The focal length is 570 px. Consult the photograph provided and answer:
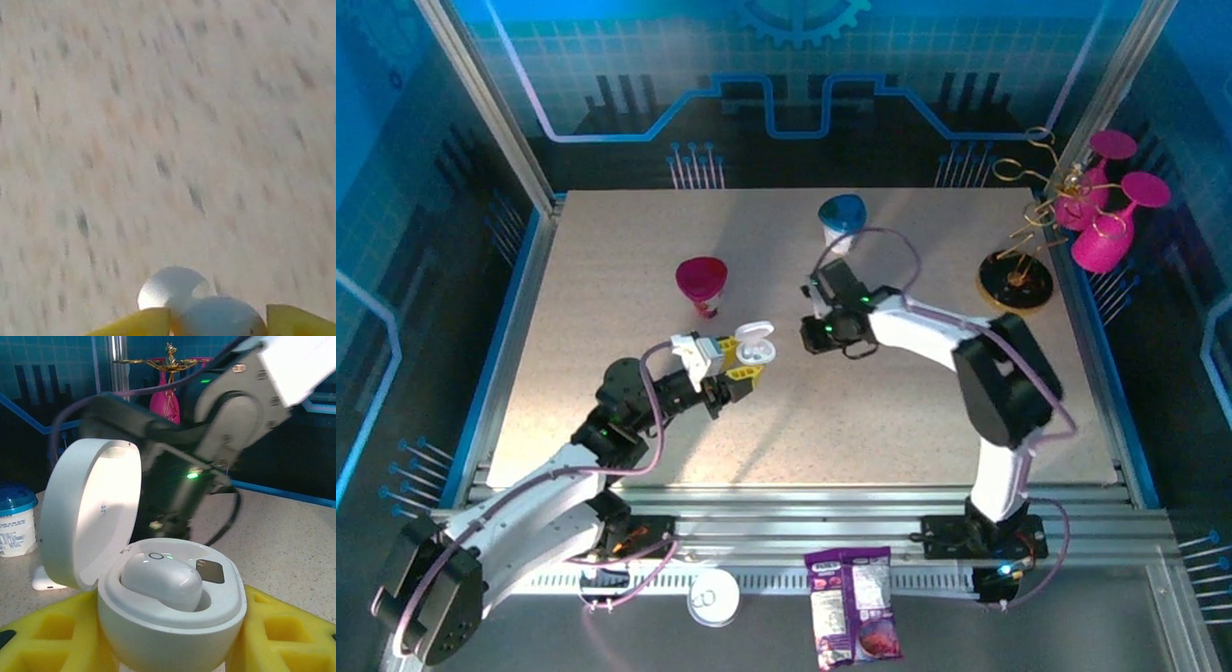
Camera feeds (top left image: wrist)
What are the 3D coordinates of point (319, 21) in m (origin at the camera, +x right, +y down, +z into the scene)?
(0.035, -0.034, 0.126)

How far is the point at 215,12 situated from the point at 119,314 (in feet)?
0.26

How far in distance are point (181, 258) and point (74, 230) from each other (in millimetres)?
30

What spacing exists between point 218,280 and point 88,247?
35 mm

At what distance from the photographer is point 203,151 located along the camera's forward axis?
0.14 m

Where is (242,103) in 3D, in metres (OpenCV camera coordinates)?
(0.018, -0.015, 0.134)

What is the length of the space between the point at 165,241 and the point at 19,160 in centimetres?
4.5

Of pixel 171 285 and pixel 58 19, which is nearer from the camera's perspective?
pixel 171 285

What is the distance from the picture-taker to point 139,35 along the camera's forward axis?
0.463 feet

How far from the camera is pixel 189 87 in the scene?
0.14 metres

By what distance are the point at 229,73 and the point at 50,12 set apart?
5.1cm

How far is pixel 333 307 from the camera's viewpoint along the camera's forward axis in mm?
130

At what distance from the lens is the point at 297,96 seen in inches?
5.09

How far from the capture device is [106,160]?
0.480 feet

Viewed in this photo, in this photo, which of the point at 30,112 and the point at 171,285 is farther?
the point at 30,112

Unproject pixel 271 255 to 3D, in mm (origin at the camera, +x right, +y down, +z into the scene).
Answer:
(25, 21, 134)

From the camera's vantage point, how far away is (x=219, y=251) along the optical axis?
0.453ft

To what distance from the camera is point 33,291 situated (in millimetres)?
156

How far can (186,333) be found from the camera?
0.288 ft

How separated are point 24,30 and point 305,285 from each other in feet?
0.32
